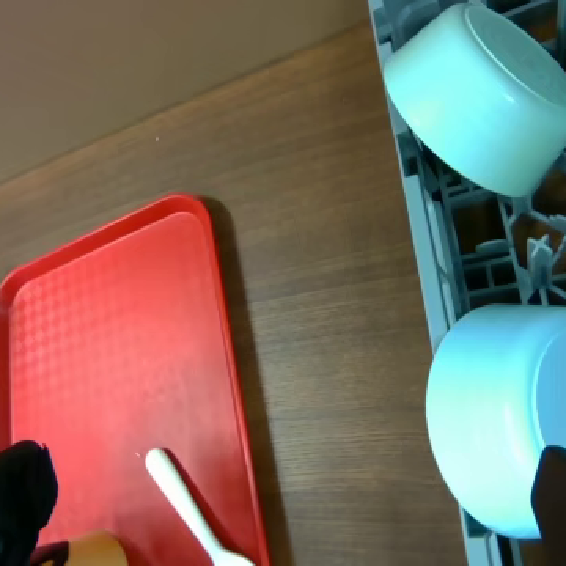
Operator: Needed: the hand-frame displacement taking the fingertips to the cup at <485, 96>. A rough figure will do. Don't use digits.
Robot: Right ten centimetres; up five centimetres; forward twenty centimetres.
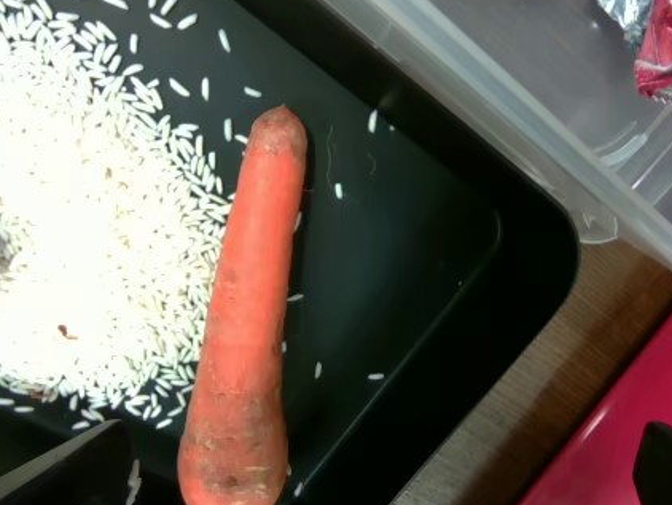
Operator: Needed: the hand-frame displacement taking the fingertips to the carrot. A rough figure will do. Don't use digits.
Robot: Left five centimetres; down six centimetres; forward five centimetres.
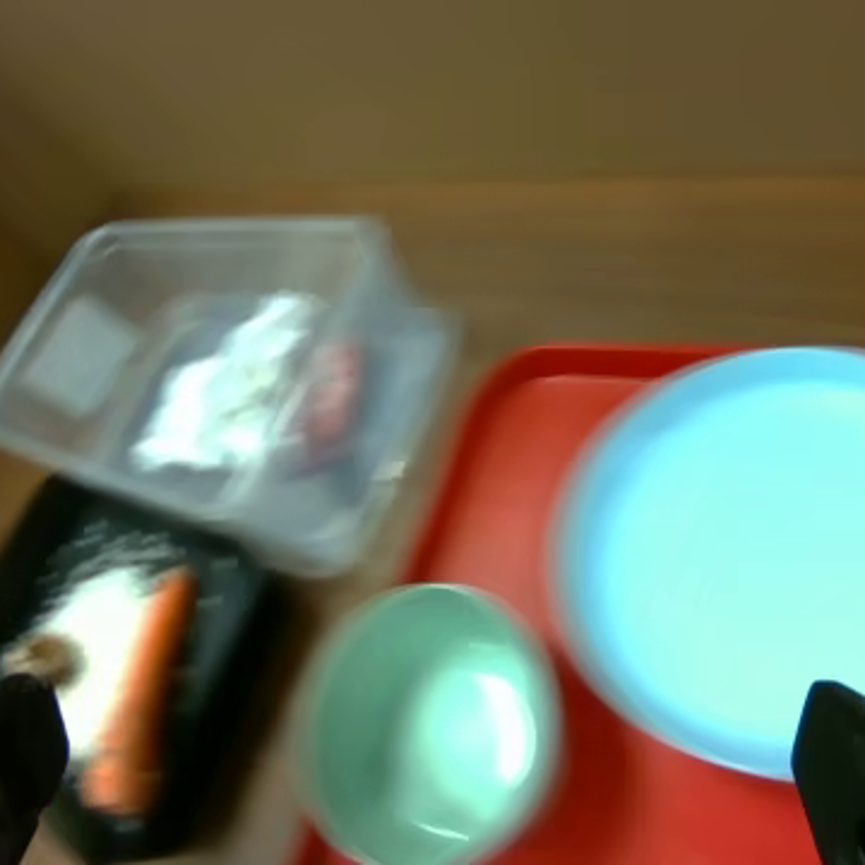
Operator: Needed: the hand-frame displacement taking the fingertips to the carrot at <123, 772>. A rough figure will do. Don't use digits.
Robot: Left sixteen centimetres; down twenty-seven centimetres; forward twenty-three centimetres.
